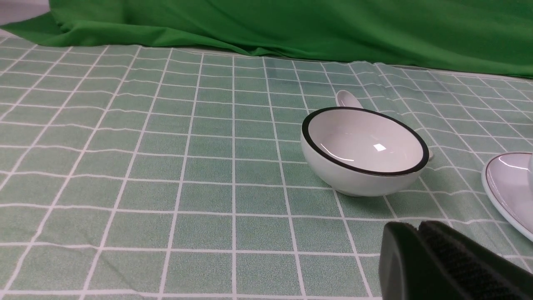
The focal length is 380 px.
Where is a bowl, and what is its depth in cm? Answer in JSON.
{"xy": [365, 152], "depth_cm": 37.1}
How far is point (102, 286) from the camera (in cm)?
24.5
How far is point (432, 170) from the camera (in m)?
0.403
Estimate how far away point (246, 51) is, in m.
0.623
